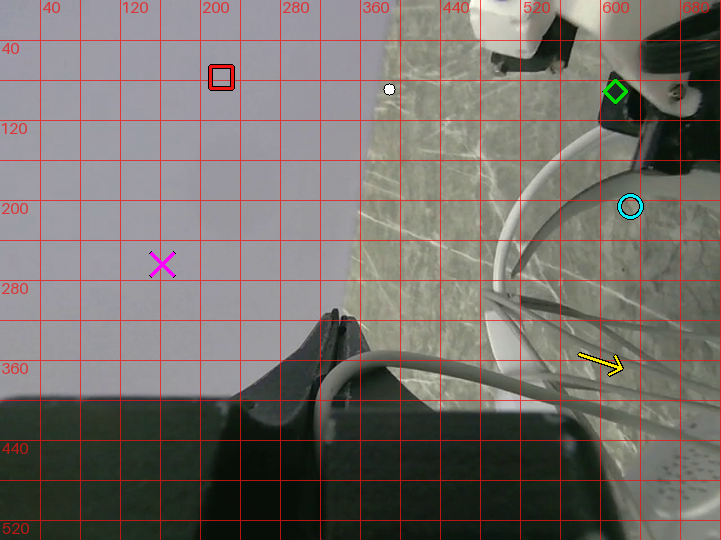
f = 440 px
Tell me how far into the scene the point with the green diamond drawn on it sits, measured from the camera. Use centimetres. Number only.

16.3

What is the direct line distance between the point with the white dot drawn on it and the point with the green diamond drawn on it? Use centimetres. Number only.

54.5

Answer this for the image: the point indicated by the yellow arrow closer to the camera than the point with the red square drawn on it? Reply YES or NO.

YES.

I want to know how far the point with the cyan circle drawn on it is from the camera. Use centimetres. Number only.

41.3

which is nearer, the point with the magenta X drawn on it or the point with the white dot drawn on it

point with the magenta X drawn on it

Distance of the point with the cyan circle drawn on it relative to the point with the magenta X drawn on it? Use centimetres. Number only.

48.4

